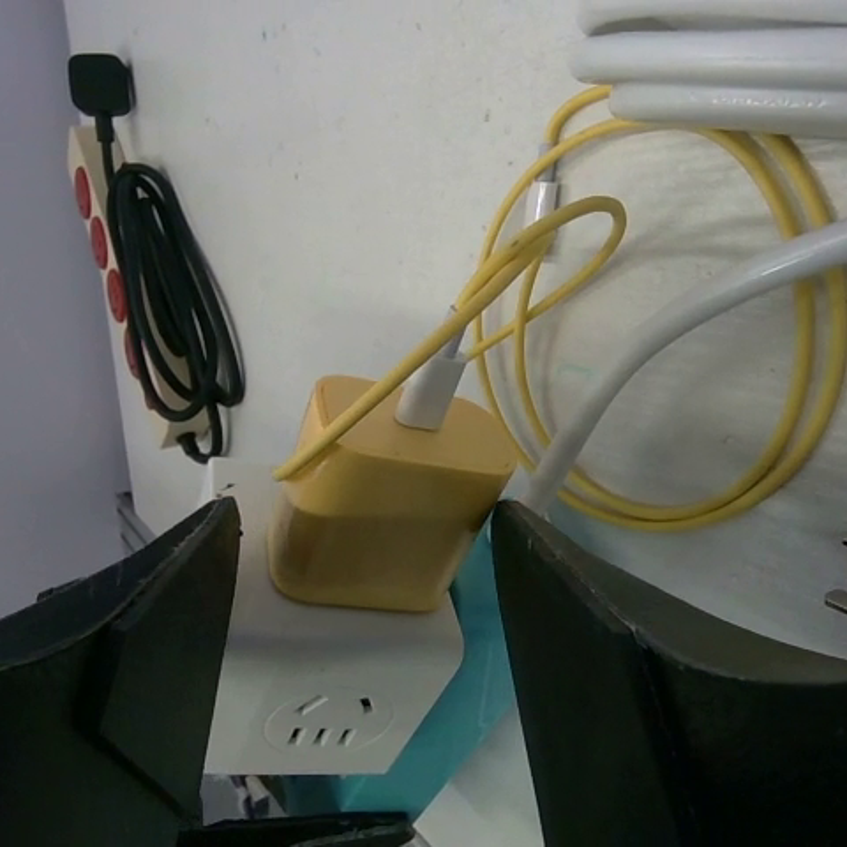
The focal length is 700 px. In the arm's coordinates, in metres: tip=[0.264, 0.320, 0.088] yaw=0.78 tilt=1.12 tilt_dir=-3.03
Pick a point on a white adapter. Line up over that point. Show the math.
White adapter: at (327, 689)
Where the gripper would land: (364, 517)
Offset right in the picture ≈ 0.002 m
Offset up in the picture ≈ -0.037 m
Picture right, in the arm's axes = (cos(yaw), sin(yaw)) = (cos(0.78), sin(0.78)) = (0.711, 0.703)
Picture up, in the arm's axes = (-sin(yaw), cos(yaw)) = (-0.703, 0.711)
Move = offset right × picture right + offset up × picture up = 0.002 × (0.711, 0.703) + (-0.037) × (-0.703, 0.711) = (0.027, -0.025) m
New position = tip + move = (0.264, 0.320) + (0.027, -0.025) = (0.291, 0.295) m
Distance to move = √(0.027² + (-0.025)²) = 0.037 m
Lined up to begin with (within 0.02 m)? 0.037 ≥ 0.02, so no
